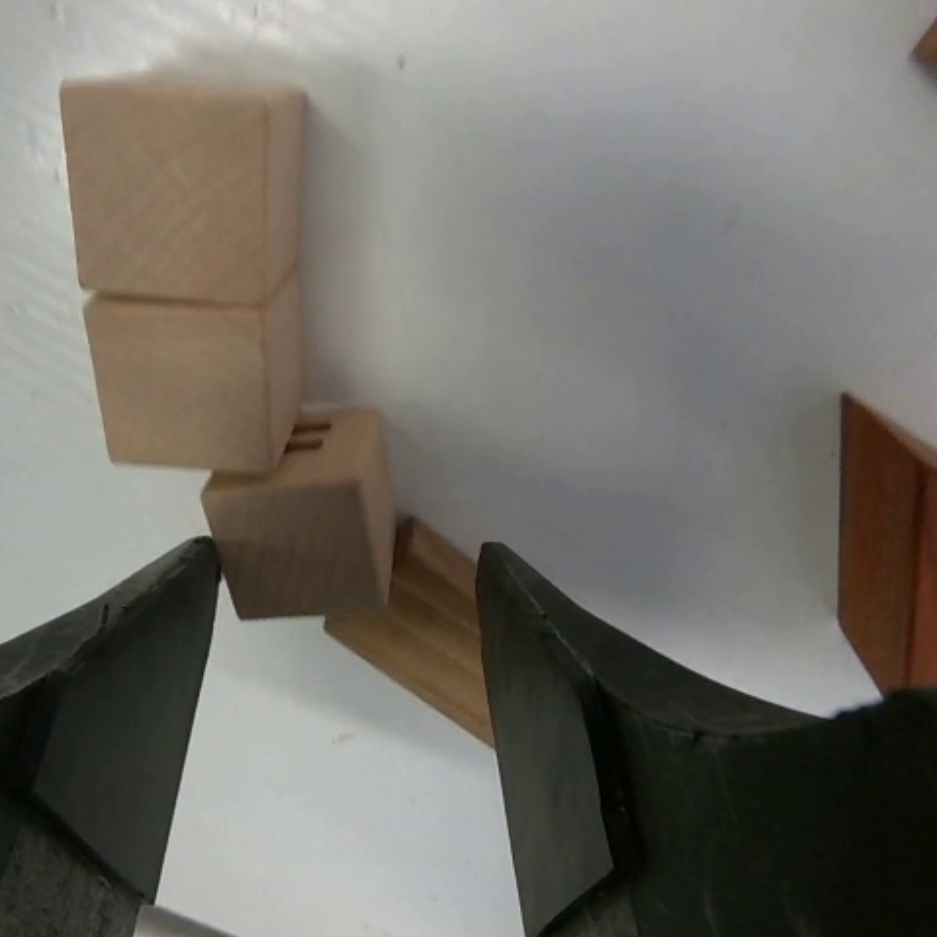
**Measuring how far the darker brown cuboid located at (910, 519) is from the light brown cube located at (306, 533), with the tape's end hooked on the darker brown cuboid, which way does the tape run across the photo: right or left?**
Left

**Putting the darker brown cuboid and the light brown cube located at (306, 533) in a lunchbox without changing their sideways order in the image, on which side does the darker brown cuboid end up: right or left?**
Right

